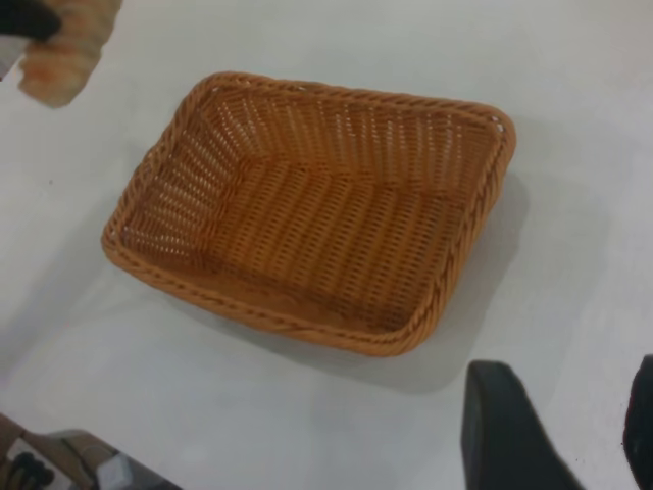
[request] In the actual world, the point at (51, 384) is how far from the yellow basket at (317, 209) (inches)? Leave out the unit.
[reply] 11.5
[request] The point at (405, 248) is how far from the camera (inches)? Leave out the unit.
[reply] 19.9
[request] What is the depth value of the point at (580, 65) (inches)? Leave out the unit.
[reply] 21.4
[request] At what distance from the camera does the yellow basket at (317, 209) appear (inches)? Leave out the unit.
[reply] 21.8
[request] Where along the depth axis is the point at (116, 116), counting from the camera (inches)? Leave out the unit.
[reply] 28.8
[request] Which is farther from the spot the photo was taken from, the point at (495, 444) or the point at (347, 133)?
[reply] point at (347, 133)
